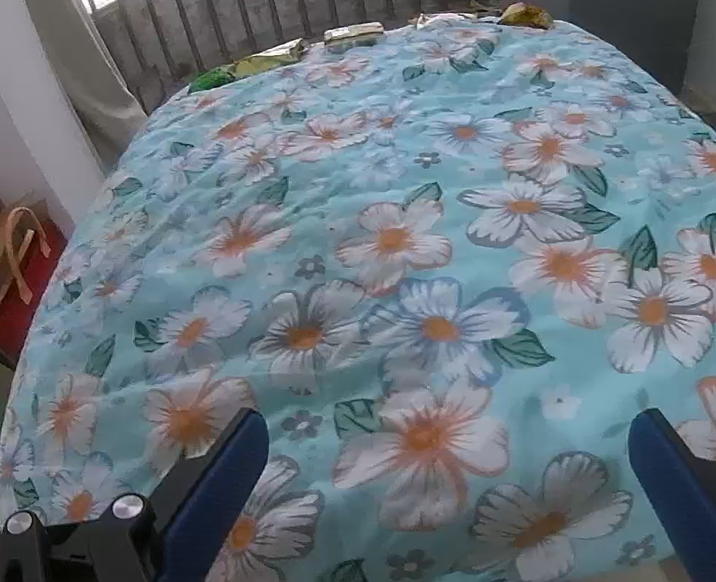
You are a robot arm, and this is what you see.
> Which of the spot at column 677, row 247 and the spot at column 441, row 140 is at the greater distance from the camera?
The spot at column 441, row 140.
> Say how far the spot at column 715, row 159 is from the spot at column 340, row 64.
394 millimeters.
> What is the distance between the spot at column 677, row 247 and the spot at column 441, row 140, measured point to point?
187 millimeters.
